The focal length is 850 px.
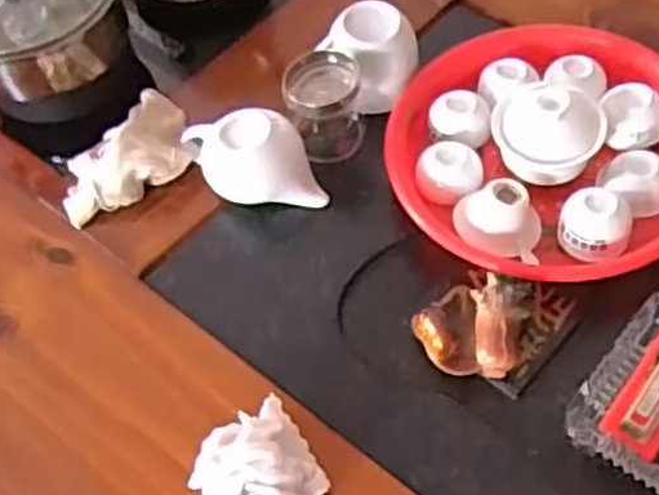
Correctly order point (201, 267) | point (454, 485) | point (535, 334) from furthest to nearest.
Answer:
point (201, 267), point (535, 334), point (454, 485)

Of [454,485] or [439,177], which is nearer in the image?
[454,485]

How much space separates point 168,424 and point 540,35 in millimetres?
445

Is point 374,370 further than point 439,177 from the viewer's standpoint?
No

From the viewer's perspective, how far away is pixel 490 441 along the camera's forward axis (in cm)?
56.0

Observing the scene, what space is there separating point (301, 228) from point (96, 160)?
179 mm

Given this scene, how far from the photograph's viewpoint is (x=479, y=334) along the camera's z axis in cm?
58.4

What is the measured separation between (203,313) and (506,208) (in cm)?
23.9

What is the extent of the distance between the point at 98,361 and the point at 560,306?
0.339 m

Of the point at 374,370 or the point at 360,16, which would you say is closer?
the point at 374,370

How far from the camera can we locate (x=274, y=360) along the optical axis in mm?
621

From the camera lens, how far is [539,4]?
80.1cm

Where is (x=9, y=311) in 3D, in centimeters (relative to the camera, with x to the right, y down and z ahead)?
(-24.0, 5.1, 67.1)

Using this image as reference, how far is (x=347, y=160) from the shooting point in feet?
2.350

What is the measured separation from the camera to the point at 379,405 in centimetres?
59.0

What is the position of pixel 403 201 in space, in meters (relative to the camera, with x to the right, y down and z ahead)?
(0.057, -0.034, 0.653)

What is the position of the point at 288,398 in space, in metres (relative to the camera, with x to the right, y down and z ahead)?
(-0.028, 0.107, 0.596)

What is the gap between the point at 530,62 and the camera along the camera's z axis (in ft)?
2.438

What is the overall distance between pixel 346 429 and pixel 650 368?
0.208m

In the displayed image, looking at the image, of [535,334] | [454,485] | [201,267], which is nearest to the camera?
[454,485]

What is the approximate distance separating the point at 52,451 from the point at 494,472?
0.992 ft

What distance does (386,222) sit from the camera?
26.67 inches

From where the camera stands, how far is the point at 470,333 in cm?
59.3
